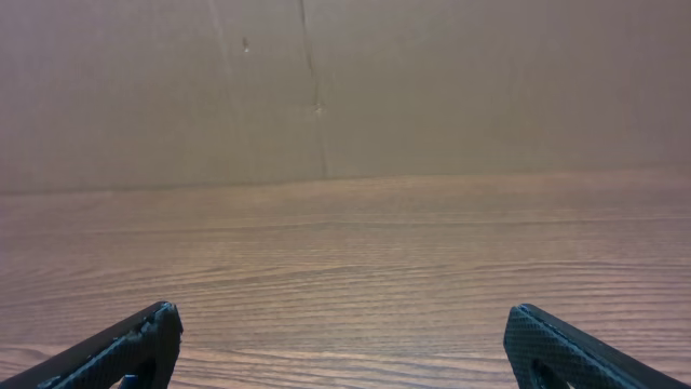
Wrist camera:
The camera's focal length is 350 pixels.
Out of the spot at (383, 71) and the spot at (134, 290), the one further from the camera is the spot at (383, 71).
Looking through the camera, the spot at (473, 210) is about 19.7 inches away.
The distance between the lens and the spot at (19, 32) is 23.2 inches.
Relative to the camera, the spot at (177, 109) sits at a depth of 24.5 inches.
